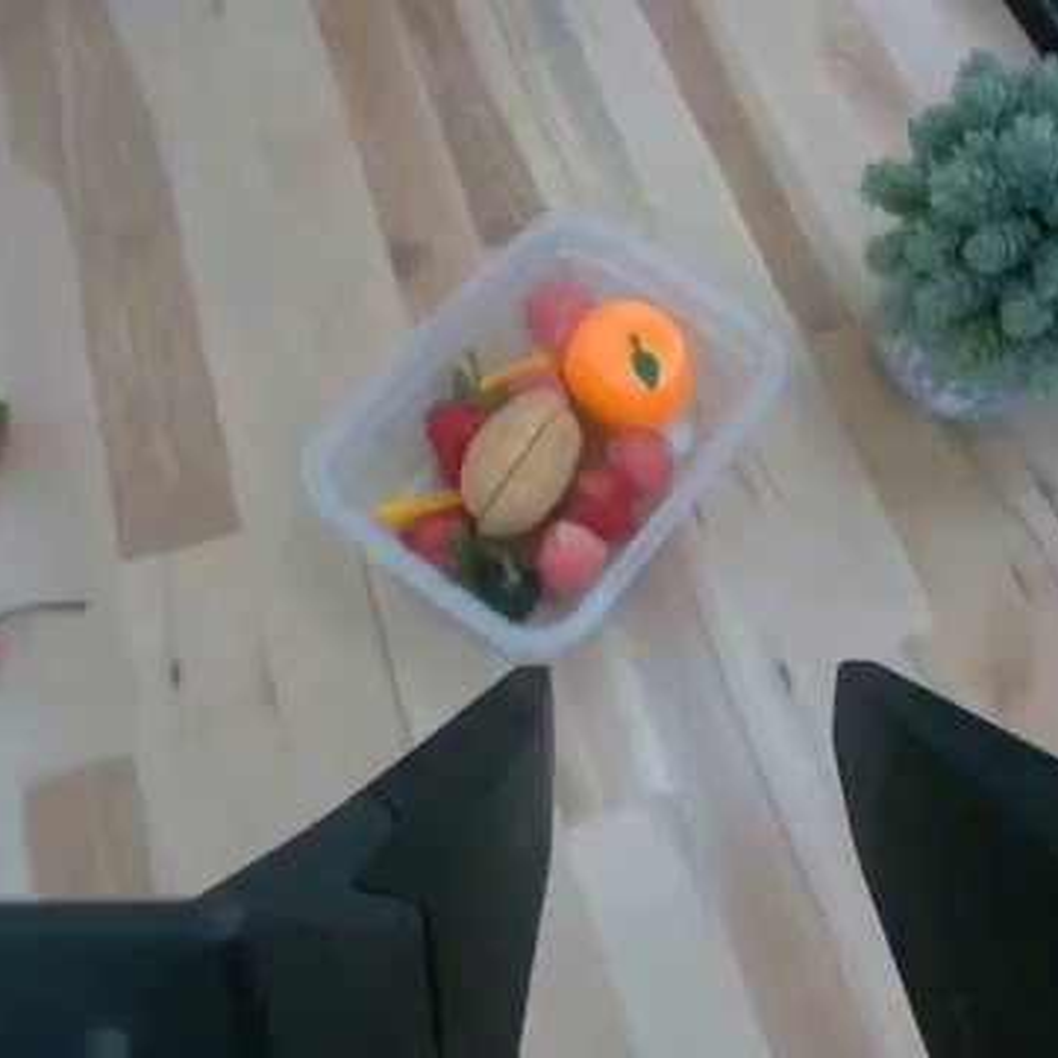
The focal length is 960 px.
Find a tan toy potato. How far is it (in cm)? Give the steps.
Pixel: (527, 445)
Endpoints: (470, 516), (572, 414)
Size in the image = sqrt((572 - 470)^2 + (516 - 414)^2) = 144 px
Actual size: about 5.5 cm
Depth = focal length * actual size / size in the image = 960 * 5.5 / 144 = 36.7 cm
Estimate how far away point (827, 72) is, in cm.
53.5
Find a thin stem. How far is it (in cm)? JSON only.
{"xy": [57, 603], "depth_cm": 35.8}
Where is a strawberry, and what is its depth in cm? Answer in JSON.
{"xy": [456, 415], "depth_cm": 37.9}
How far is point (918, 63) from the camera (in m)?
0.55
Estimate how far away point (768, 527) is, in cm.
41.2
